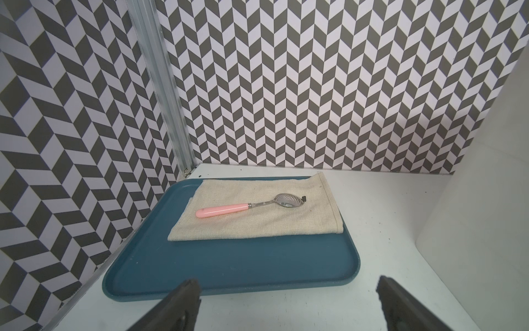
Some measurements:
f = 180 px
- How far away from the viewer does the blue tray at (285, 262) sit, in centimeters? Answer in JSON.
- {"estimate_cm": 25.0}
